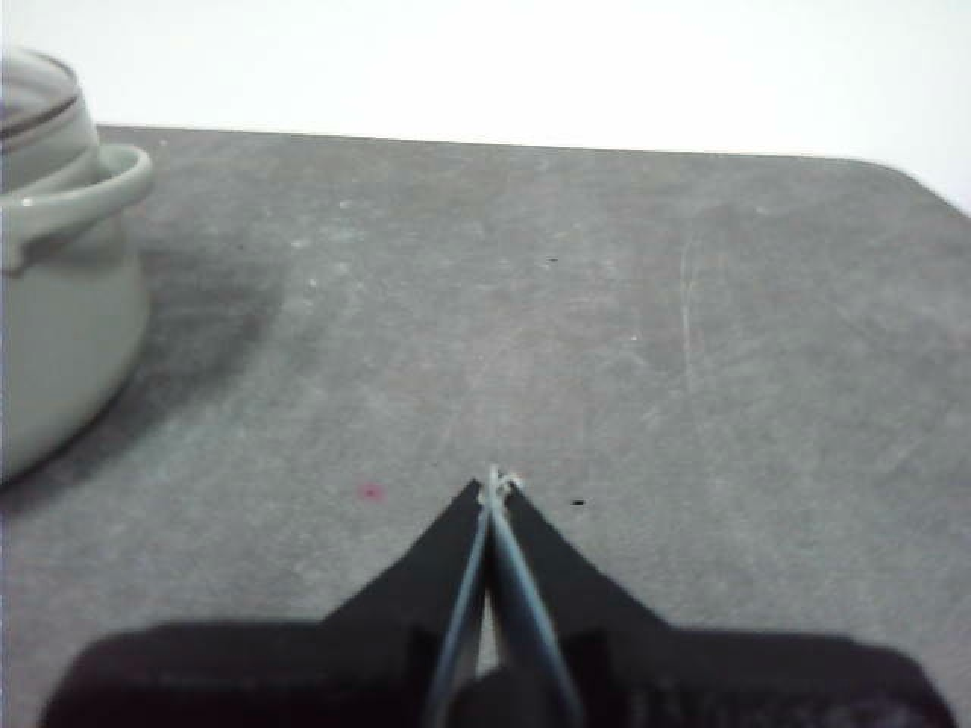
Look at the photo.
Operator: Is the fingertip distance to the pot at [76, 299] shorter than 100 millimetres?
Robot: No.
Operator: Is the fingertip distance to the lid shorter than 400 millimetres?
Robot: Yes.
